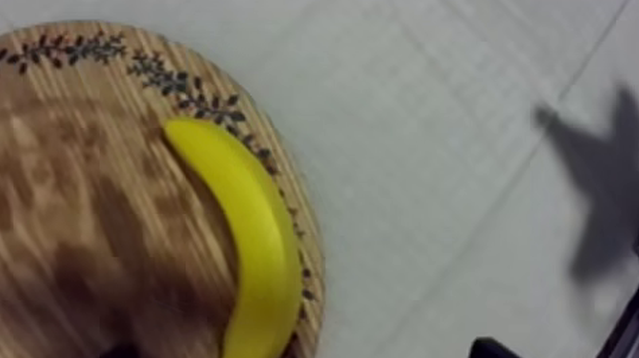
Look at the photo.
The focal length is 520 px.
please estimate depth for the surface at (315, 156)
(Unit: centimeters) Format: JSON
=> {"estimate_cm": 33.2}
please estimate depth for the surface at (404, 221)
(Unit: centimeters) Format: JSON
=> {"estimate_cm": 33.6}
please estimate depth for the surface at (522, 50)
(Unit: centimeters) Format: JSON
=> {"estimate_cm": 37.5}
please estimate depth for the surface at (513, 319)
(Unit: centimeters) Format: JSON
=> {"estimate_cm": 33.8}
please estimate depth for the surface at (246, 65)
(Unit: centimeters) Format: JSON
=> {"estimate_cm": 33.2}
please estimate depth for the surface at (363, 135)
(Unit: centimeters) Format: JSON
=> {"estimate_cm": 34.1}
